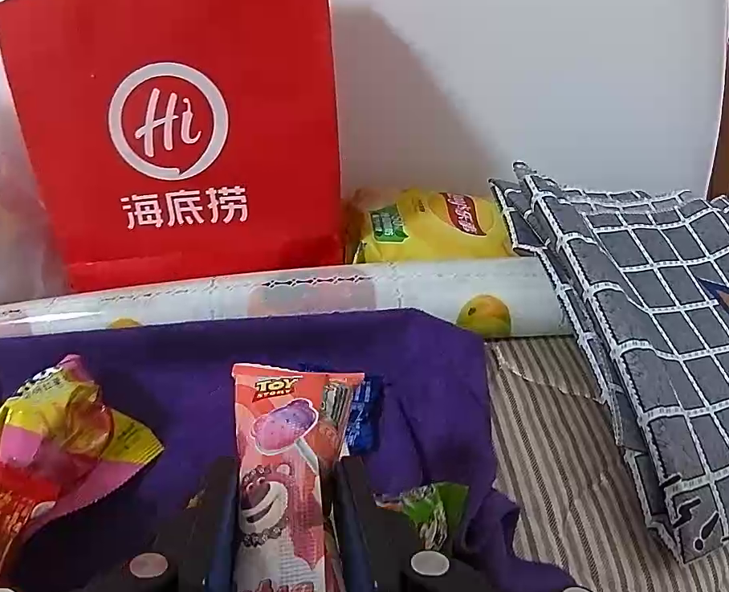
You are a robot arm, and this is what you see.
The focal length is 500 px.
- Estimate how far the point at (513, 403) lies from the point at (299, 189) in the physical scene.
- 20.1 centimetres.
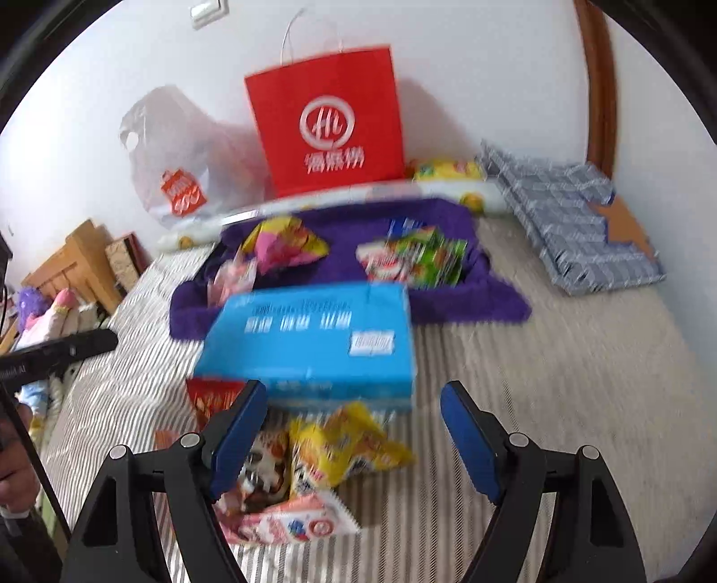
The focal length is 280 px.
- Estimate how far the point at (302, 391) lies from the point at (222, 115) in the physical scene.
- 58.8 centimetres.
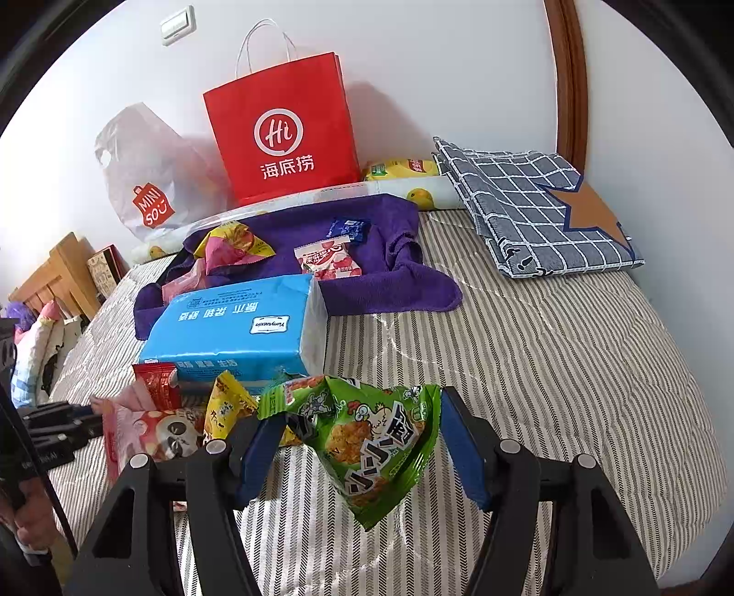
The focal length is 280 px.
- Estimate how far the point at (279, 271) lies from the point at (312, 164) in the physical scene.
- 21.0 centimetres.
